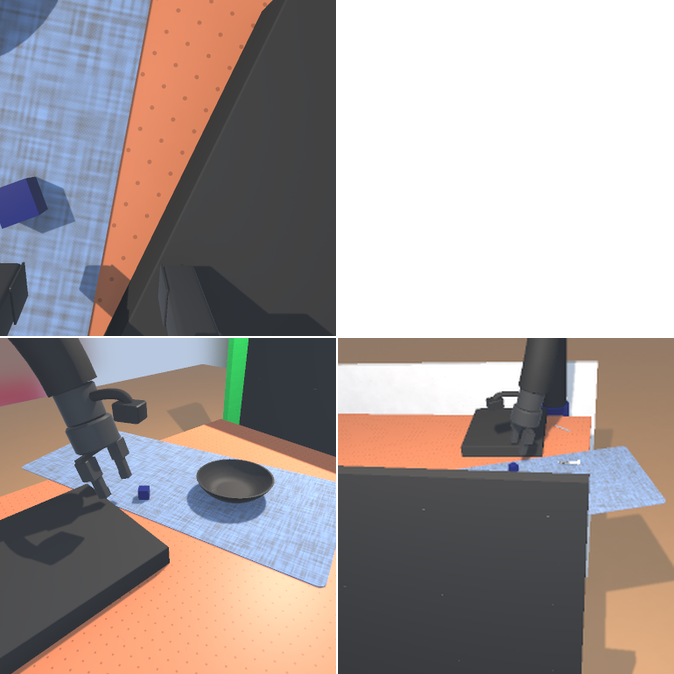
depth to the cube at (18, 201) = 13.0 centimeters
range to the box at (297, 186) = 14.5 centimeters
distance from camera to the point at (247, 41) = 17.2 centimeters
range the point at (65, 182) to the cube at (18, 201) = 2.9 centimeters
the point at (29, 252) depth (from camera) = 15.0 centimeters
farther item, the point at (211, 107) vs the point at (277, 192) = The point at (211, 107)
